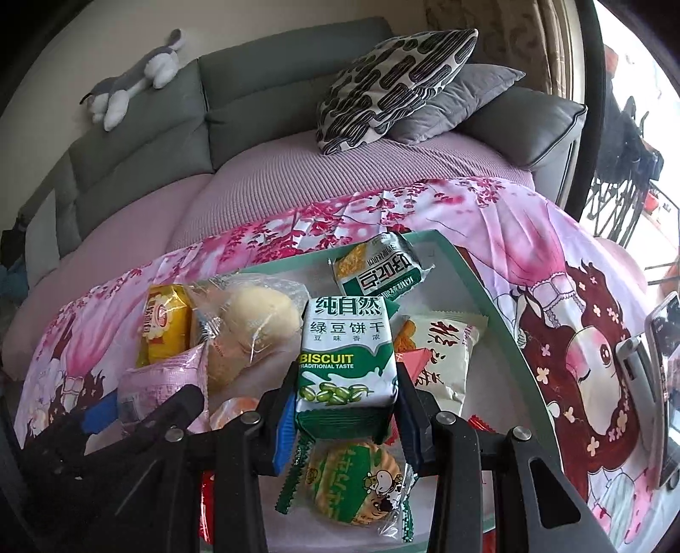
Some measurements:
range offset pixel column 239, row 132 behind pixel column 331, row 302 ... 59 cm.
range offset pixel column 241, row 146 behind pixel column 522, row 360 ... 61 cm.
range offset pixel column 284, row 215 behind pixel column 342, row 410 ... 25 cm.
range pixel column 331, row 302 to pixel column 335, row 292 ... 10 cm.
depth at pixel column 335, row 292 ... 22 cm.
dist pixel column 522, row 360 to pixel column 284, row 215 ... 33 cm.
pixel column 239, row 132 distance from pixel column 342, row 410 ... 95 cm.
